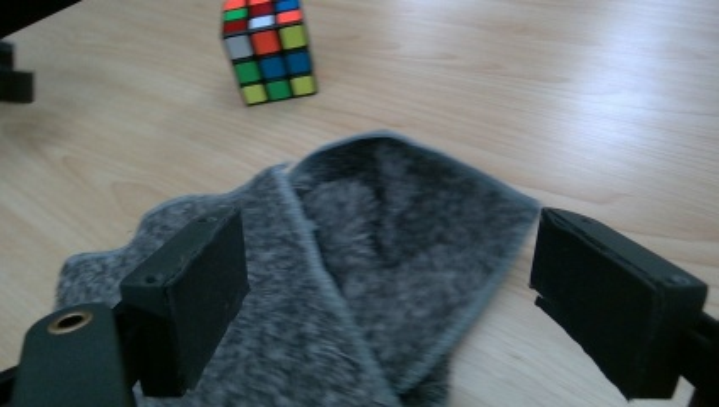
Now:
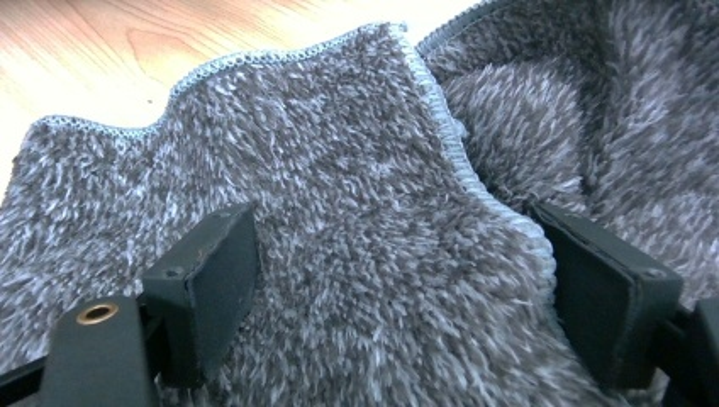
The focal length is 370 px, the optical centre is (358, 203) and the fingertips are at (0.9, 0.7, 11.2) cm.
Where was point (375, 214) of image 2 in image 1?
[261, 283]
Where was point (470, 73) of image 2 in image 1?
[320, 185]
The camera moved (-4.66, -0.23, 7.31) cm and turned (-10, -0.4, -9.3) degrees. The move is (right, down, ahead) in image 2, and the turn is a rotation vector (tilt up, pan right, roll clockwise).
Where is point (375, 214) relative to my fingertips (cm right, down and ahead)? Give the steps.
In image 1: (261, 283)
Lens distortion: small
Without the rotation = (261, 283) rotated by (10, 0.4, 9.3) degrees = (259, 201)
Parallax in x = 259 - 375 = -116 px
Pixels from centre = 259 - 358 = -99 px
Depth = (focal length * move right - pixels from centre * move ahead) / parallax = (370 * (-4.66) - (-99) * 7.31) / (-116) = (-1724.2 - (-723.69)) / (-116) = -1000.51 / (-116) = 8.6 cm
Right of the camera = (x - centre x) * depth / focal length = (375 - 358) * 8.6 / 370 = 0.4 cm
Down from the camera = (y - centre y) * depth / focal length = (214 - 203) * 8.6 / 370 = 0.3 cm
From the fingertips = (right, down, depth) - fingertips = (0.4, 0.3, 8.6) - (0.9, 0.7, 11.2) = (-0.5, -0.4, -2.6) cm
Between the fingers? maybe
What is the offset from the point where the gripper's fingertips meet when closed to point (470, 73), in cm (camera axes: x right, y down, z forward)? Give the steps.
In image 1: (320, 185)
Lens distortion: small
Without the rotation = (320, 185) rotated by (10, 0.4, 9.3) degrees = (330, 113)
Parallax in x = 330 - 470 = -140 px
Pixels from centre = 330 - 358 = -28 px
Depth = (focal length * move right - pixels from centre * move ahead) / parallax = (370 * (-4.66) - (-28) * 7.31) / (-140) = (-1724.2 - (-204.68)) / (-140) = -1519.52 / (-140) = 10.9 cm
Right of the camera = (x - centre x) * depth / focal length = (470 - 358) * 10.9 / 370 = 3.3 cm
Down from the camera = (y - centre y) * depth / focal length = (73 - 203) * 10.9 / 370 = -3.8 cm
From the fingertips = (right, down, depth) - fingertips = (3.3, -3.8, 10.9) - (0.9, 0.7, 11.2) = (2.4, -4.5, -0.3) cm
Between the fingers? no
